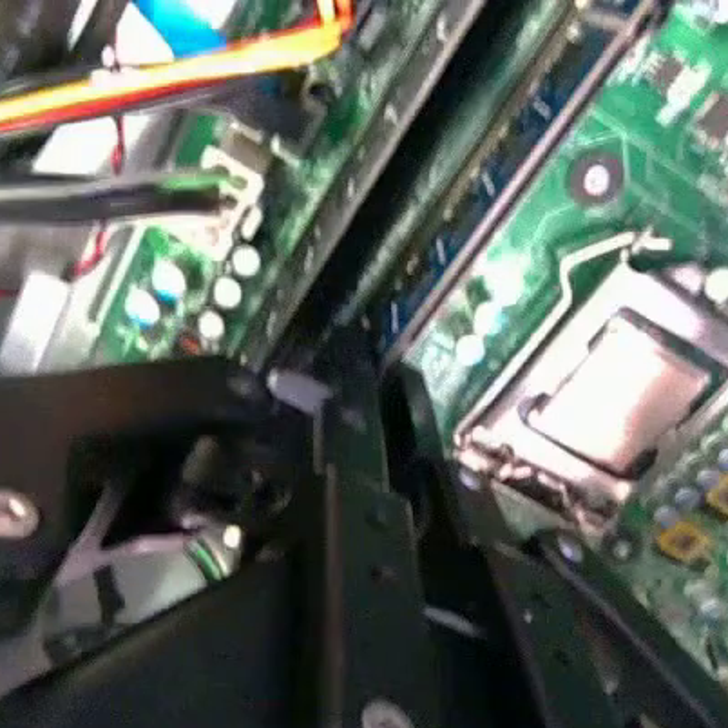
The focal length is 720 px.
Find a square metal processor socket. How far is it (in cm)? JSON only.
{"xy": [632, 390], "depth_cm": 17.2}
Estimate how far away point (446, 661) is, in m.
0.090
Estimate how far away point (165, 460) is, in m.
0.108
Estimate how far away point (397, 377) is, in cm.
16.0
